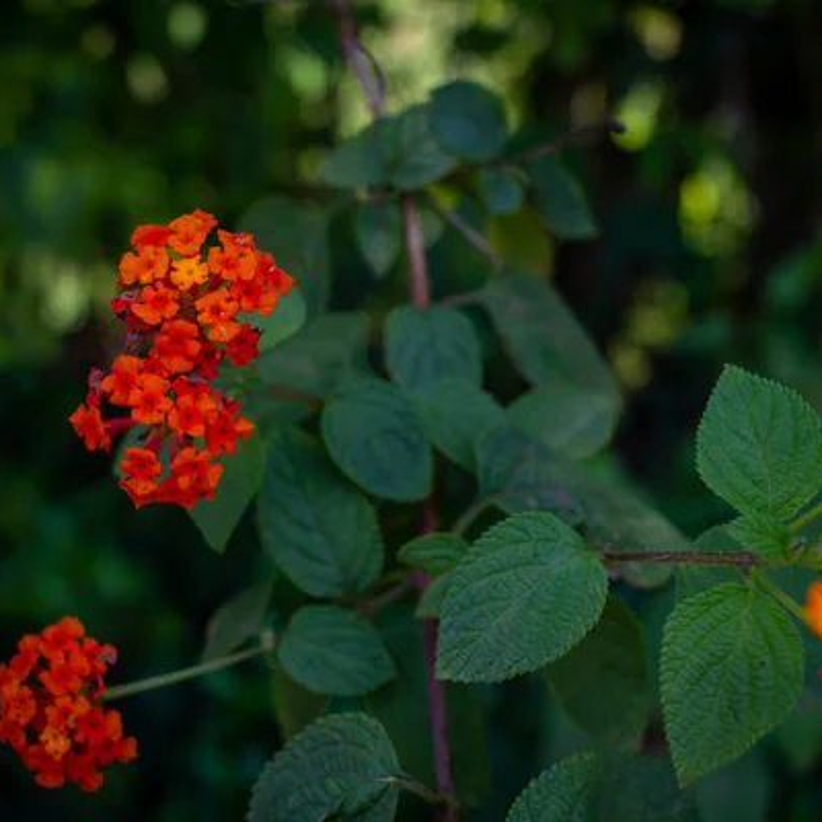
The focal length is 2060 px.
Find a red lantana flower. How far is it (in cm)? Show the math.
Position in the image: (60, 707)
Opposite edges: (42, 631), (85, 790)
Size in the image = √((85 - 42)² + (790 - 631)²) = 165 px
Real size ≈ 3.1 cm
Depth = focal length × real size / size in the image = 2060 × 3.1 / 165 = 38.7 cm
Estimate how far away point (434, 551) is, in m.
0.40
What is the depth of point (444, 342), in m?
0.46
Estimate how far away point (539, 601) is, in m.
0.37
